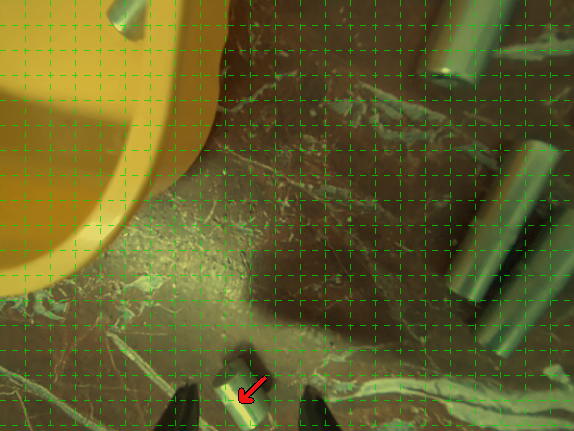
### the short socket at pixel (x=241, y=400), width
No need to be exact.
16 millimetres

